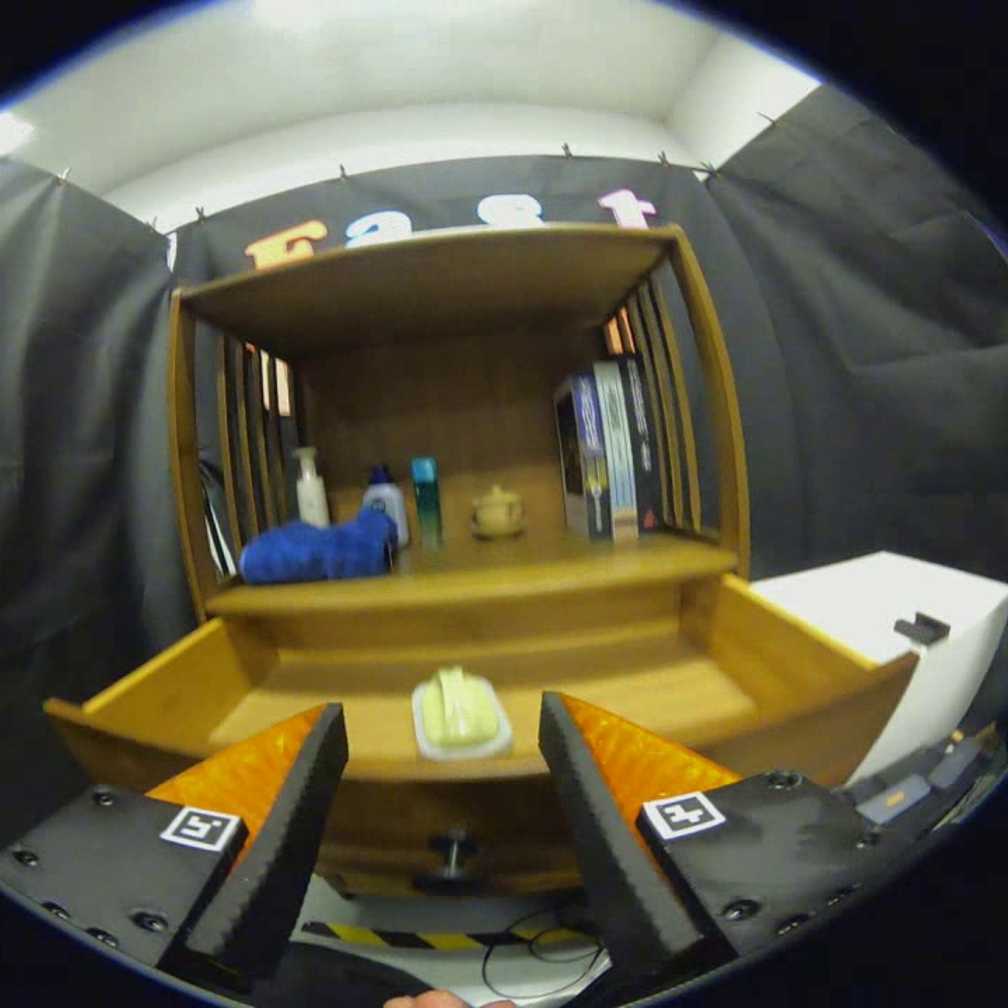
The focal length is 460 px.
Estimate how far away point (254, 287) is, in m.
0.435
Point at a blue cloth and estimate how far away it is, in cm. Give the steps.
Location: (298, 550)
Edges: (242, 553), (396, 540)
Apparent size = sqrt((396 - 242)^2 + (553 - 540)^2) = 155 px
Physical size: about 18.7 cm
Depth = focal length * physical size / apparent size = 460 * 18.7 / 155 = 55.5 cm
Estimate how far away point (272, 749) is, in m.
0.108
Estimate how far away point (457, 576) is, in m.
0.495
